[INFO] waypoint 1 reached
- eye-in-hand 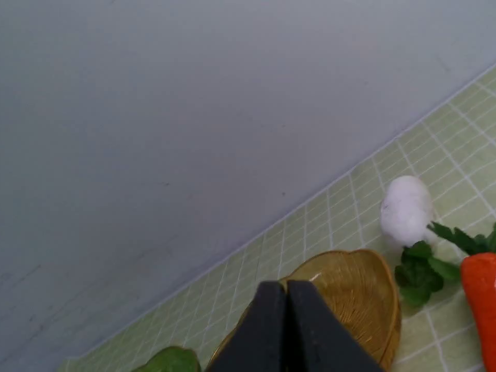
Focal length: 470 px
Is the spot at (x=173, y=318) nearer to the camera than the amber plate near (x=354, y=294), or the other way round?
The amber plate near (x=354, y=294).
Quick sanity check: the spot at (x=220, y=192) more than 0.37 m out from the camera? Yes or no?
Yes.
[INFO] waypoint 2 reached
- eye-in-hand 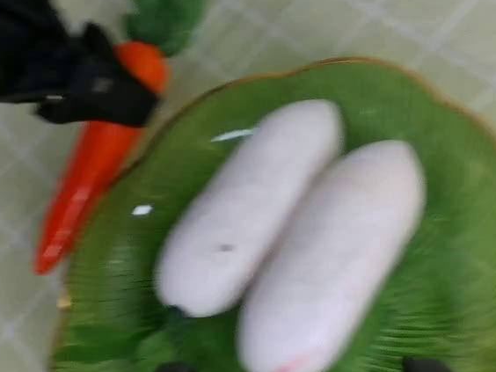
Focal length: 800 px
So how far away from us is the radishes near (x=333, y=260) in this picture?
0.349 m.
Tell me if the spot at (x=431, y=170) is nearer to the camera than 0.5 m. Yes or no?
Yes.
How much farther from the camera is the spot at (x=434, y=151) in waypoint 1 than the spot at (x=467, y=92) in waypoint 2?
0.206 m.
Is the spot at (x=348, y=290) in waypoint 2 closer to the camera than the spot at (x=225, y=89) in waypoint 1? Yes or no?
Yes.
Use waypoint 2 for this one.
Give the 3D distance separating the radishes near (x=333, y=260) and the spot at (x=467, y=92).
0.140 m.
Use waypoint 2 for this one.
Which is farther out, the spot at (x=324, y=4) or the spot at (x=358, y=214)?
The spot at (x=324, y=4).
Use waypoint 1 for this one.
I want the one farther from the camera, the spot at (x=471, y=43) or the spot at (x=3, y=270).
The spot at (x=3, y=270).
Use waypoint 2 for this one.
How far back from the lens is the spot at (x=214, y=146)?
0.458 m.
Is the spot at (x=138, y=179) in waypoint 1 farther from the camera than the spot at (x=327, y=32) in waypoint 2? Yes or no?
Yes.
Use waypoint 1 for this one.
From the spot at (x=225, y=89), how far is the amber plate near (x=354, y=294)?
0.398 m.
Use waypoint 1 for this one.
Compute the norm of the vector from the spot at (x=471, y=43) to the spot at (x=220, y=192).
0.469 m.
